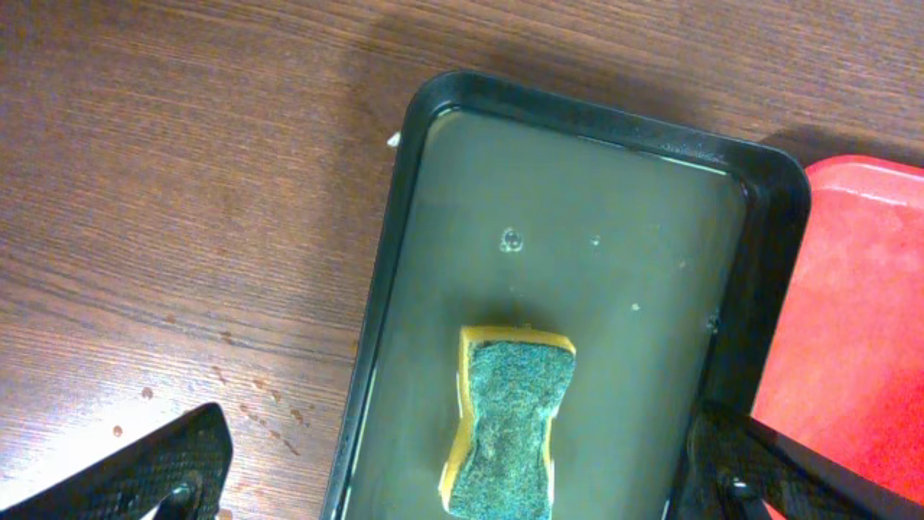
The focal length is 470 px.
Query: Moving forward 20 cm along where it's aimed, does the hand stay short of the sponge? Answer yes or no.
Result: no
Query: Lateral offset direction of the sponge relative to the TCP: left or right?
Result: right
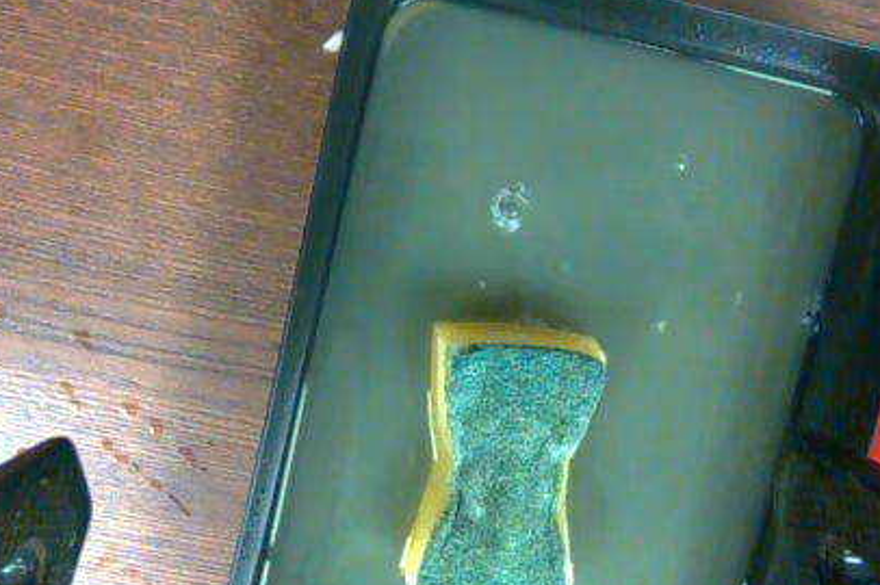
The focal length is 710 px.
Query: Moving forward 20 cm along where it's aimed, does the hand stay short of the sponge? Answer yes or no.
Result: no
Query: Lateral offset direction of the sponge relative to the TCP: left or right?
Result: right
